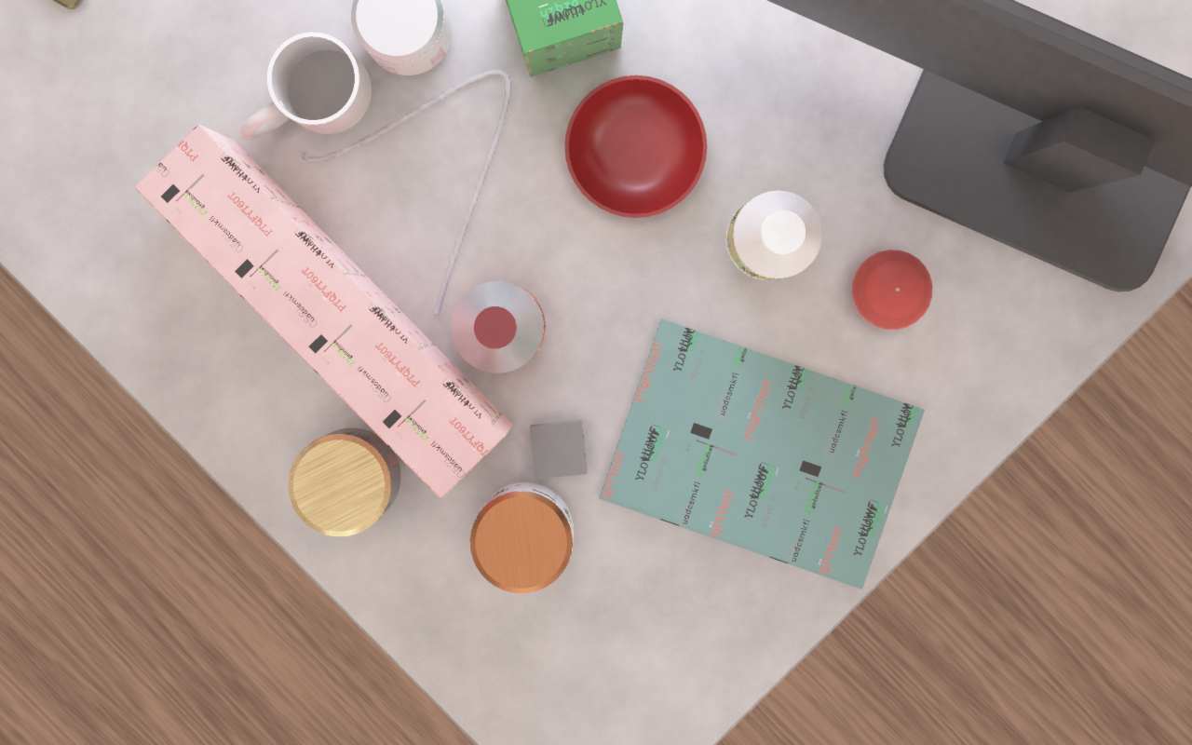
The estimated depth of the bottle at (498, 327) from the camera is 1.9 m.
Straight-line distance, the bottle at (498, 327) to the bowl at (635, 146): 0.2 m.
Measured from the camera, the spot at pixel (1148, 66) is 2.1 m away.
